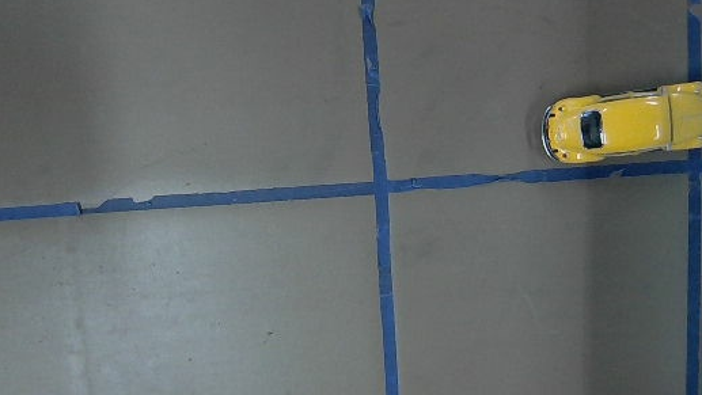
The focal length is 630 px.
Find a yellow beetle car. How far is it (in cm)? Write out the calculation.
Pixel: (585, 129)
Opposite edges: (625, 95), (632, 154)
Size in the image = sqrt((632 - 625)**2 + (154 - 95)**2) = 59 px
True size ~ 4.2 cm
Depth = focal length * true size / size in the image = 630 * 4.2 / 59 = 44.8 cm
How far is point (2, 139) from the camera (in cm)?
48.0
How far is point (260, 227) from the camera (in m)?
0.49
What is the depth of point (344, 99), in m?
0.47
